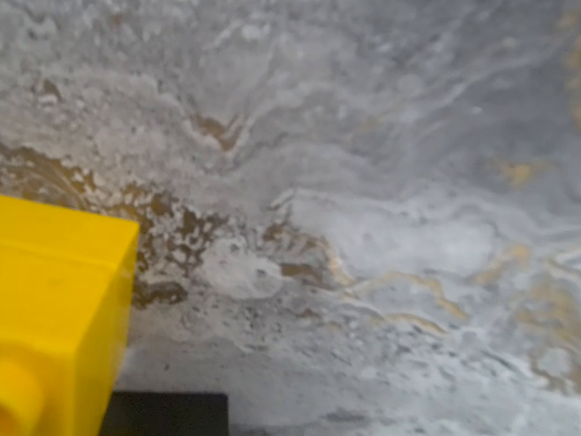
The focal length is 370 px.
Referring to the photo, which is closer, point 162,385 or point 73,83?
point 73,83

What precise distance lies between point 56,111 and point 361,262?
0.065 meters

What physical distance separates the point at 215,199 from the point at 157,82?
0.074 feet

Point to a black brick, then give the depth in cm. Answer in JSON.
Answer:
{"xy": [166, 430], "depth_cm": 7.6}

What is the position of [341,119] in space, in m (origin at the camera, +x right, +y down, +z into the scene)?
(0.008, -0.016, 0.072)

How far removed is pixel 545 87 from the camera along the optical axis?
3.01 inches

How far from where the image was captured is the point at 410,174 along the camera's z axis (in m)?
0.077

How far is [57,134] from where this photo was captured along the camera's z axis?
0.063m

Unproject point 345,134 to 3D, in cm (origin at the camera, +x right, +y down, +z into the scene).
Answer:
(0.9, -1.4, 7.3)

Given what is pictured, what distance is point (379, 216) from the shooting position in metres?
0.079

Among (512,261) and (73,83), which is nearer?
(73,83)

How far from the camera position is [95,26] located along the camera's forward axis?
0.195 feet

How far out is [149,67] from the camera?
0.207 feet

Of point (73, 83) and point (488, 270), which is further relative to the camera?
point (488, 270)

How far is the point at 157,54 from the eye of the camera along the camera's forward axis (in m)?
0.063

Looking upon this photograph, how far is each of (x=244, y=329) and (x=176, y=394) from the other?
0.078 ft

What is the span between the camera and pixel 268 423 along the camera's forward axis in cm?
9.3

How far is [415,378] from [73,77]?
3.68 inches
